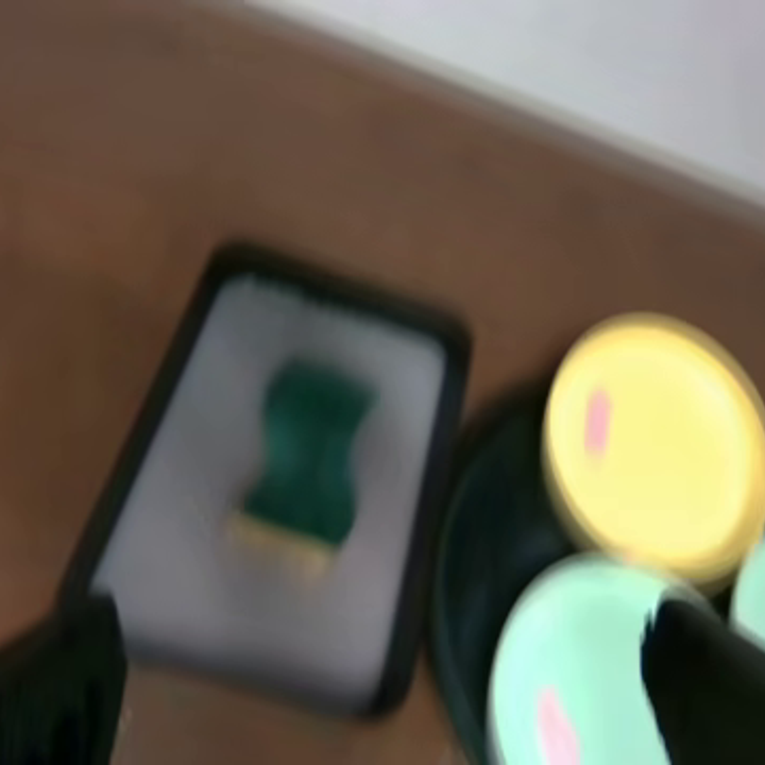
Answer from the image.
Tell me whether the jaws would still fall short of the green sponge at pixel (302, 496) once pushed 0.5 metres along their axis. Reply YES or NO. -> NO.
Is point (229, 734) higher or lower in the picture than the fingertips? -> Lower.
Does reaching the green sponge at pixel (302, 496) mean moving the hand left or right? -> left
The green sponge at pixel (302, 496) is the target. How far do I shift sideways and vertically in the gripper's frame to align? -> Left by 0.048 metres, down by 0.165 metres.
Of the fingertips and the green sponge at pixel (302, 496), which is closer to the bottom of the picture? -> The fingertips.
